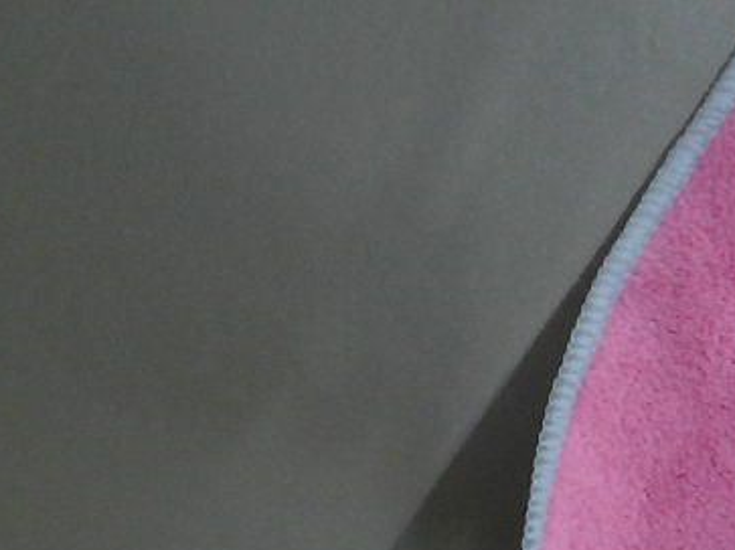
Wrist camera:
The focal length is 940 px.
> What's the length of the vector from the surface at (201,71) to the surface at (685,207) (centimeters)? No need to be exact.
It comes to 11 centimeters.
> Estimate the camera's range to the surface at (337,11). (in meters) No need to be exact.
0.19 meters or so.
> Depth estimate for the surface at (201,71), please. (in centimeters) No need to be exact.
Close to 19 centimeters.
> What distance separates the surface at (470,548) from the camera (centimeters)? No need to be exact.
Around 20 centimeters.
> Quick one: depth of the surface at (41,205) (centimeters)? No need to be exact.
Roughly 19 centimeters.
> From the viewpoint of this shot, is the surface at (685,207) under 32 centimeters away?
Yes
